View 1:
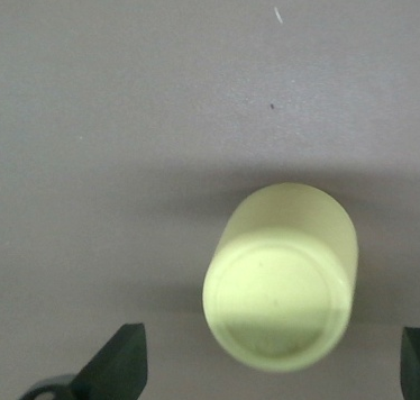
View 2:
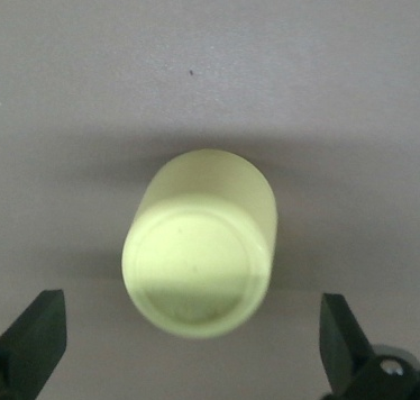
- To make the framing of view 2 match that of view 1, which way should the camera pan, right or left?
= left
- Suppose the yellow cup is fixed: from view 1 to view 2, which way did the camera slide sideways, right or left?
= right
